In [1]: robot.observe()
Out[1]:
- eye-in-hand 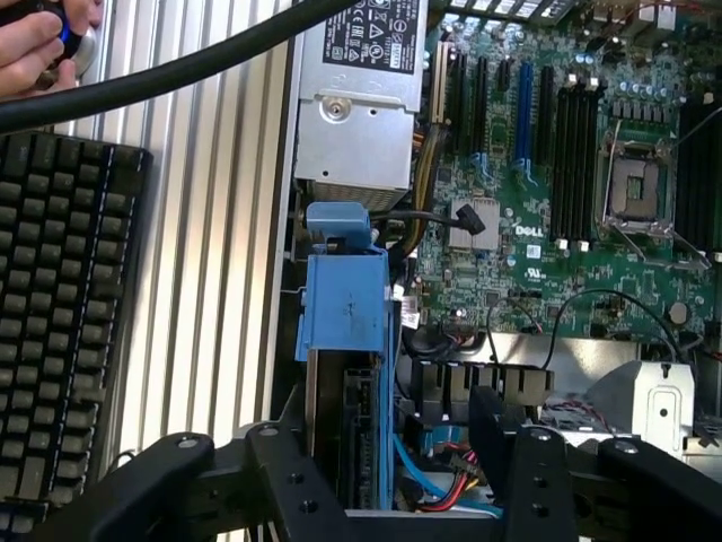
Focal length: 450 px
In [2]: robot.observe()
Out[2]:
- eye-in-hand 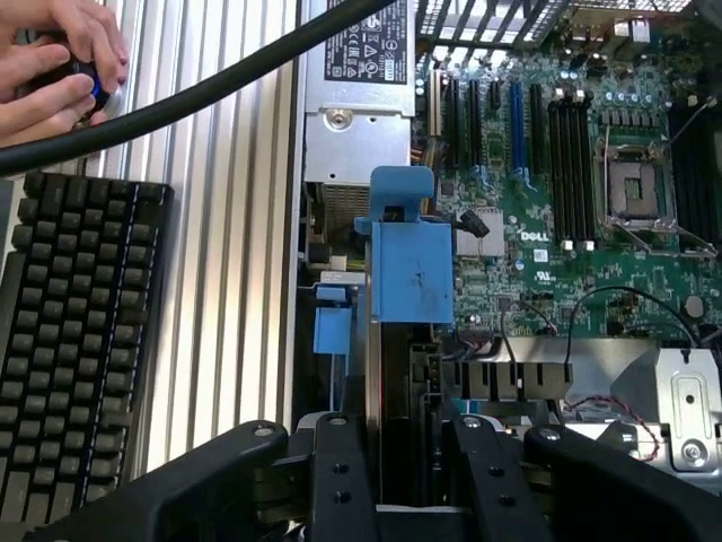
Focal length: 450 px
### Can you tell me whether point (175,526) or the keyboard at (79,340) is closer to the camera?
point (175,526)

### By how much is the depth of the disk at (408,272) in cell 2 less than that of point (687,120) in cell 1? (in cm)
28.8 cm

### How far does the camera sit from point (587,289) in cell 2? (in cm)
41.6 cm

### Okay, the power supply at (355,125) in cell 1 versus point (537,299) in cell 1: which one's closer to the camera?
the power supply at (355,125) in cell 1

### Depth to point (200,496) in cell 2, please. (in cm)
8.7 cm

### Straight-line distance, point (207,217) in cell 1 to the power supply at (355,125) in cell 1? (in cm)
20.6 cm

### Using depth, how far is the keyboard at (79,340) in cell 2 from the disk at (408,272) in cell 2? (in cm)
34.9 cm

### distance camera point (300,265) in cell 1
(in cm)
26.8 cm

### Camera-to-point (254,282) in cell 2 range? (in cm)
41.5 cm

